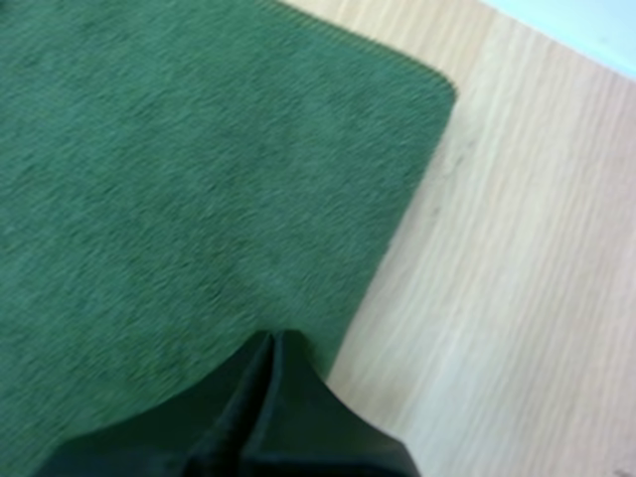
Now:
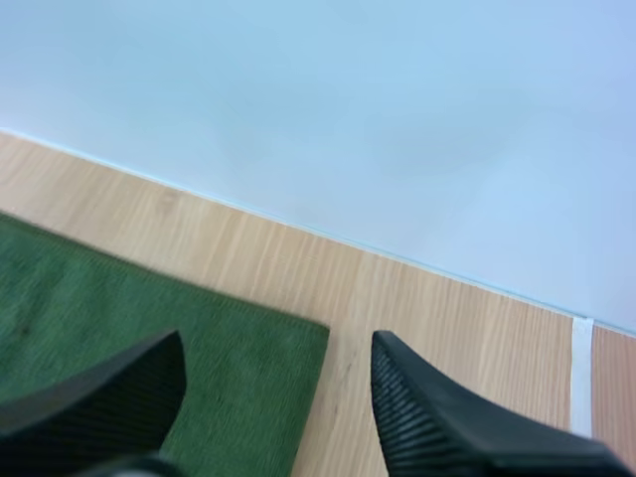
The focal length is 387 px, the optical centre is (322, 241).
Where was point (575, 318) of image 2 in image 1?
out of view
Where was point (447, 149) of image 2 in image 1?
out of view
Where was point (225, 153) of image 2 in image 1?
out of view
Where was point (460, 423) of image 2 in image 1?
on the gripper
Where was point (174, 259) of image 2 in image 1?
out of view
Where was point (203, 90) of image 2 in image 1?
out of view
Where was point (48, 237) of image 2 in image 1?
out of view
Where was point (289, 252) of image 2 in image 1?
out of view
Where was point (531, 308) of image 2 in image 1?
out of view
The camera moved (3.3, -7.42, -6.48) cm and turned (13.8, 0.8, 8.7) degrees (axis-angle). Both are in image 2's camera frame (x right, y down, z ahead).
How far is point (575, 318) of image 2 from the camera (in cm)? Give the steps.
In image 1: out of view, so can't triangulate
Estimated depth ≈ 23.5 cm
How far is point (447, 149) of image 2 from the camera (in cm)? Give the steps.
In image 1: out of view, so can't triangulate
Estimated depth ≈ 14.8 cm
